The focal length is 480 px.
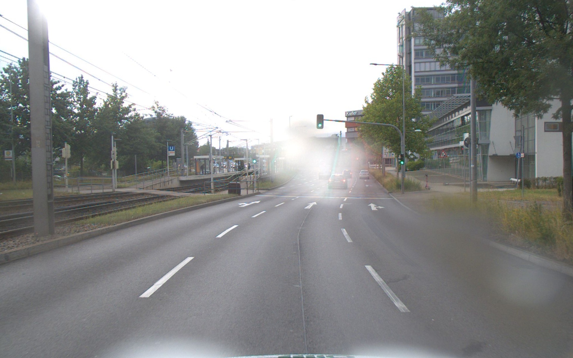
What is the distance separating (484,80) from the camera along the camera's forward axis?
1207cm

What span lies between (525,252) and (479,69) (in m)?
4.80

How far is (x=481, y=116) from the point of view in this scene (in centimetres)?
1551

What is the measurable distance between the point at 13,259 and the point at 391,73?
143 feet

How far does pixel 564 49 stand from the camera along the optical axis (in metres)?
9.30

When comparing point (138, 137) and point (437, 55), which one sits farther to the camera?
point (138, 137)

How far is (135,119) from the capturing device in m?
75.3

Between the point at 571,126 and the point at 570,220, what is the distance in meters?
2.67

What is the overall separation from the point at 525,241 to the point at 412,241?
2.59 metres

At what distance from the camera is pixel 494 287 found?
6.99m

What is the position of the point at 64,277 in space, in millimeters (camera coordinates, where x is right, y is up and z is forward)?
(-3383, -1441, 7184)

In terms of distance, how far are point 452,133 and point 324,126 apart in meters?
38.4

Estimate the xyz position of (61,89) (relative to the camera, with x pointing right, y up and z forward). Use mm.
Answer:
(-24756, 8854, 52029)

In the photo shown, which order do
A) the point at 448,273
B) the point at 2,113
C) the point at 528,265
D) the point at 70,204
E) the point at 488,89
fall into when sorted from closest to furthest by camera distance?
the point at 448,273
the point at 528,265
the point at 488,89
the point at 70,204
the point at 2,113

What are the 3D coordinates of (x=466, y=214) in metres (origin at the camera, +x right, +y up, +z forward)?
(5.16, -1.07, 14.25)

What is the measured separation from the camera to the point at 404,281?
284 inches

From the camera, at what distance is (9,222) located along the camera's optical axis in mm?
14901

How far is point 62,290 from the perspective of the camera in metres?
6.41

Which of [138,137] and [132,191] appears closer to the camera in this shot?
[132,191]

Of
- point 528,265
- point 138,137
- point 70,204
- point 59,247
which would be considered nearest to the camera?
point 528,265

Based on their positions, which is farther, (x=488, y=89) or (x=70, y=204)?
(x=70, y=204)

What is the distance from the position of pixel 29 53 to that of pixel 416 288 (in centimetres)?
956

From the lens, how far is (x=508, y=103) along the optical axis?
35.3 feet
